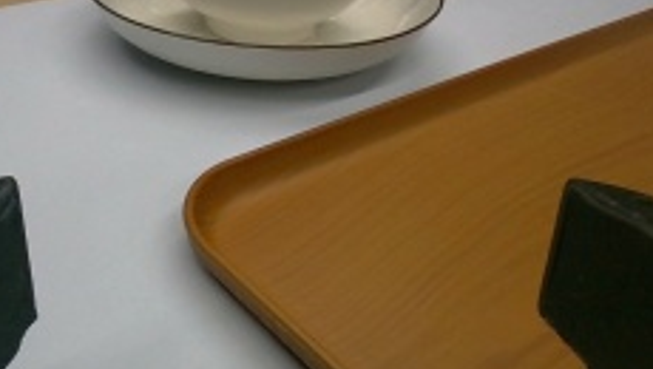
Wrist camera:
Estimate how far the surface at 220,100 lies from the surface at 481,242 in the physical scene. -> 13.2 cm or so.
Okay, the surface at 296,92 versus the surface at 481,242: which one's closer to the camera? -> Should be the surface at 481,242.
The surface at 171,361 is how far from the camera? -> Looks like 15.3 cm.
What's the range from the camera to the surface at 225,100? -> I'd say 27.7 cm.
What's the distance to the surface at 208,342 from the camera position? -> Somewhere near 16.0 cm.
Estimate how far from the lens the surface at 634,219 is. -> 8.6 cm or so.
